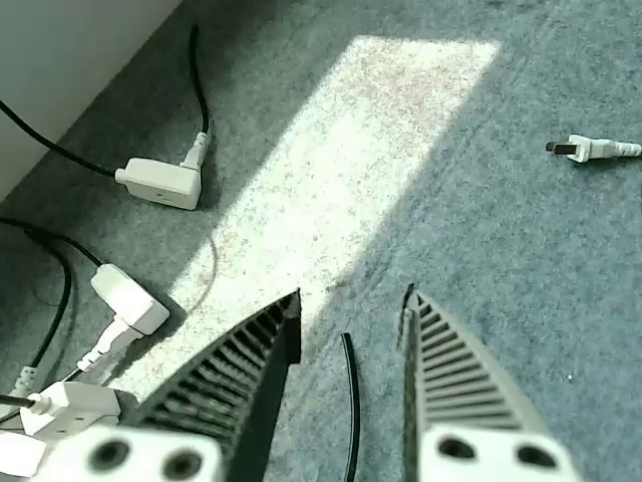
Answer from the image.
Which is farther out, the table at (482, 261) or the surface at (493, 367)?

table at (482, 261)

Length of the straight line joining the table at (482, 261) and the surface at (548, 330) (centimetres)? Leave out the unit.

5.3

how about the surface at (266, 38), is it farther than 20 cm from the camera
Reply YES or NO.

YES.

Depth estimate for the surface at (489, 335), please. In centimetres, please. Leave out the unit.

26.2

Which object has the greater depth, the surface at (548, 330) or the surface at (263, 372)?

surface at (548, 330)

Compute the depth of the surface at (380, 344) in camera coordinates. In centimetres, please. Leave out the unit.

27.1

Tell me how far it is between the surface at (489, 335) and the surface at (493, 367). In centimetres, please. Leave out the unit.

17.9

